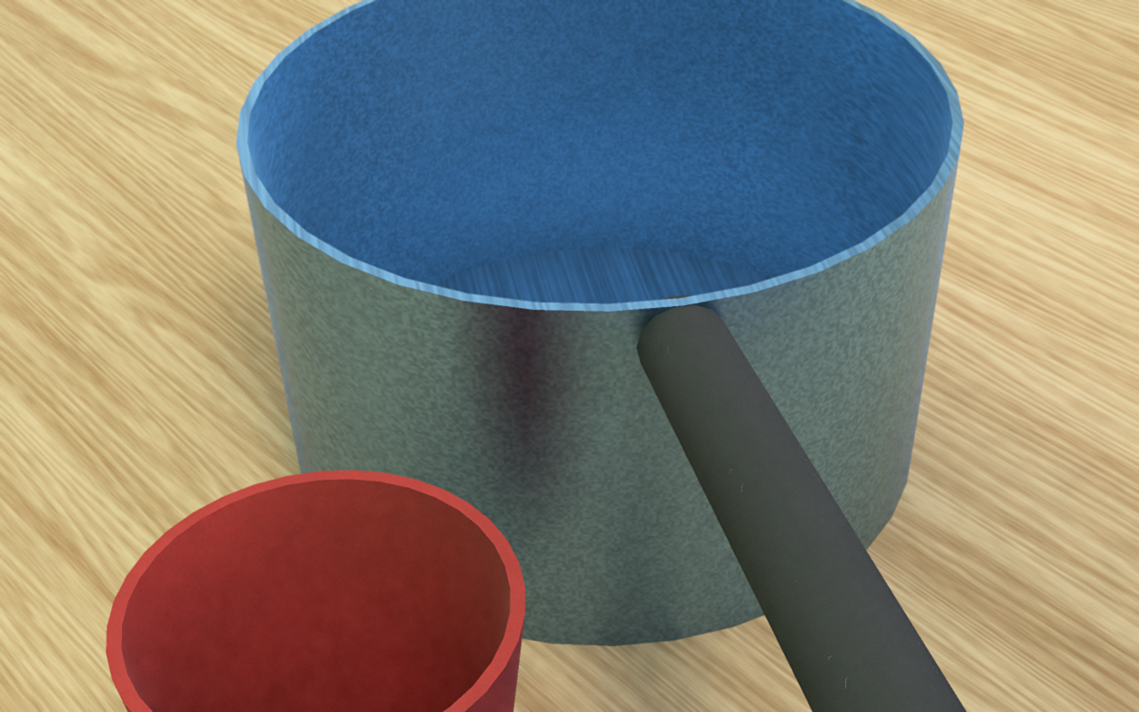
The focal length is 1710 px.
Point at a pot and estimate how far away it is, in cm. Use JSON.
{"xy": [617, 211], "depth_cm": 60.8}
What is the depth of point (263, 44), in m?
0.763
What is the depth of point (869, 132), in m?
0.533
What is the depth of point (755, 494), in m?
0.325
